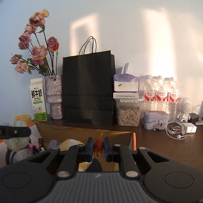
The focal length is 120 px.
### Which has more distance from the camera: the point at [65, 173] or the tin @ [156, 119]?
The tin @ [156, 119].

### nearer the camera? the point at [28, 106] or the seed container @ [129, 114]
The seed container @ [129, 114].

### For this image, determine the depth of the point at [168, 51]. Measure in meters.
0.489 meters.

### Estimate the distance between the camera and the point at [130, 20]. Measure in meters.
0.508 meters.

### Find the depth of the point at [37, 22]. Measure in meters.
0.335 meters.

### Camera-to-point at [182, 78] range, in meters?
0.493 meters.

